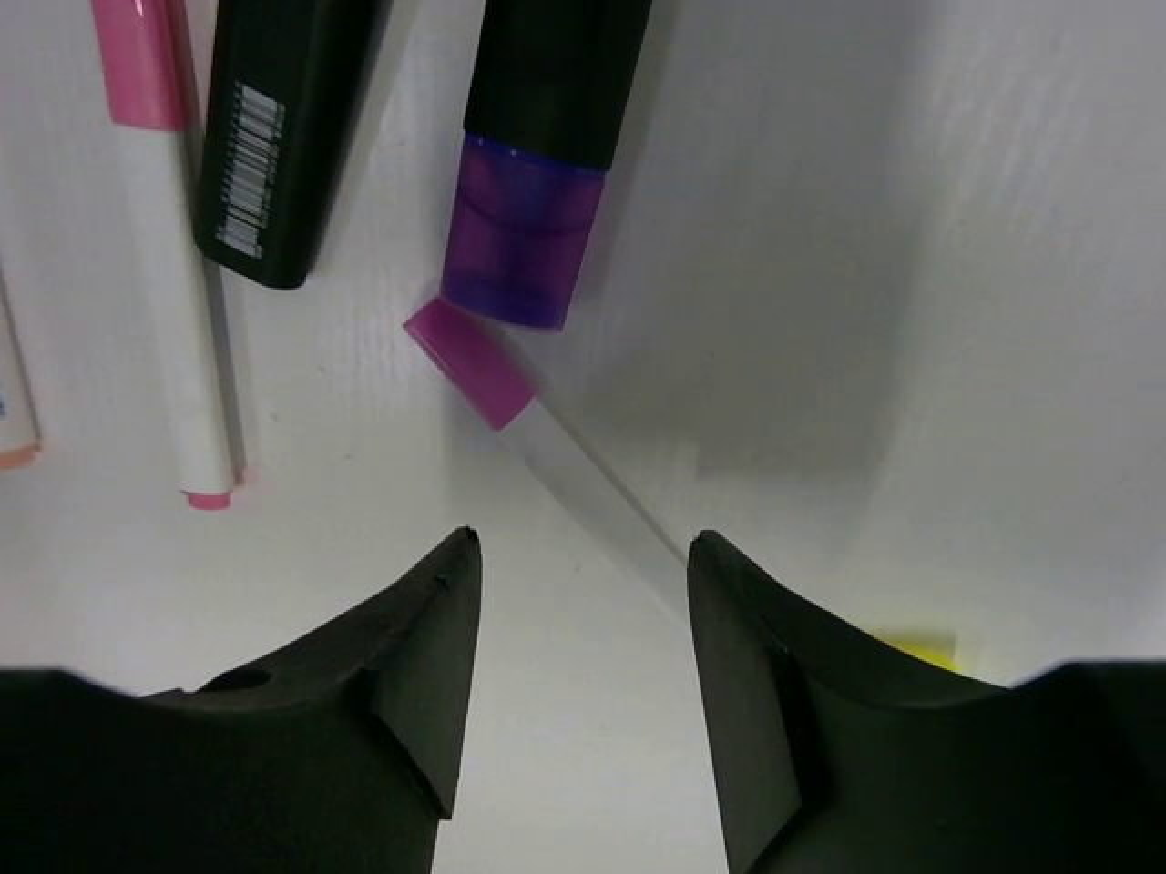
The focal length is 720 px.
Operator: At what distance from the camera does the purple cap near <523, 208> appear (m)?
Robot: 0.127m
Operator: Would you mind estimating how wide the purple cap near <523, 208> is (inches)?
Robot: 1.0in
